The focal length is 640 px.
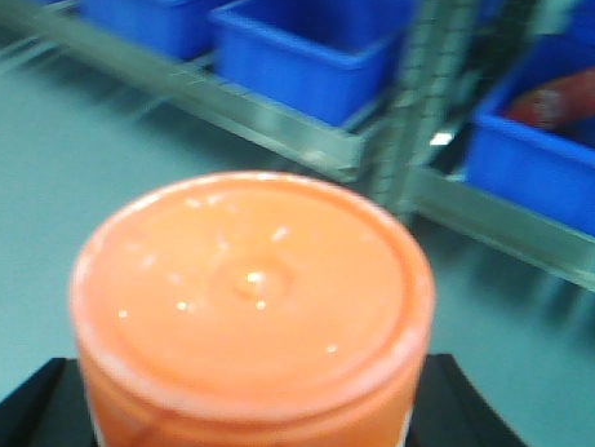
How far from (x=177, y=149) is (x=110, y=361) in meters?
1.80

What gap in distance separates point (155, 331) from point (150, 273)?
0.038ft

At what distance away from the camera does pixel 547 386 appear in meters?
1.37

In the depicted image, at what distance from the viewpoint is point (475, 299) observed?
1512 millimetres

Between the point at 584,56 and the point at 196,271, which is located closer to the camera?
the point at 196,271

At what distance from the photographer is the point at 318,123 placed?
1.29 m

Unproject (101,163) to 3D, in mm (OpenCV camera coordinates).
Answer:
(-557, -171, 1773)

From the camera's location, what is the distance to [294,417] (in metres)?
0.08

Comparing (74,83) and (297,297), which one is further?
(74,83)

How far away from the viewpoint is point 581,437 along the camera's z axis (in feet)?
4.23

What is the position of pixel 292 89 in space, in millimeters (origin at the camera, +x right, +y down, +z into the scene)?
(-11, -270, 1287)

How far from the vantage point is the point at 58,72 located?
2050 mm

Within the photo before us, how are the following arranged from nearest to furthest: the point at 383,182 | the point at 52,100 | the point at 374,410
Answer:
the point at 374,410, the point at 383,182, the point at 52,100

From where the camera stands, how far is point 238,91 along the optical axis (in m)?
1.37

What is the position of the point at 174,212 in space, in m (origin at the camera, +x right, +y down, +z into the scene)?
(-0.020, -0.002, 0.103)

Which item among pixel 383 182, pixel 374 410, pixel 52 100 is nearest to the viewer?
pixel 374 410

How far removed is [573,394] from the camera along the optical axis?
136.8 cm

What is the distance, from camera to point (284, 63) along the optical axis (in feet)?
4.11

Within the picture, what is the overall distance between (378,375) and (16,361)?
1.38 meters

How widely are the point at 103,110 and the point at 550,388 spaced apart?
1.43 m

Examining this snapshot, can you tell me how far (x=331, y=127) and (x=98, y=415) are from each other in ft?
4.04

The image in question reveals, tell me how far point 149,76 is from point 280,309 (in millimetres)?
1542
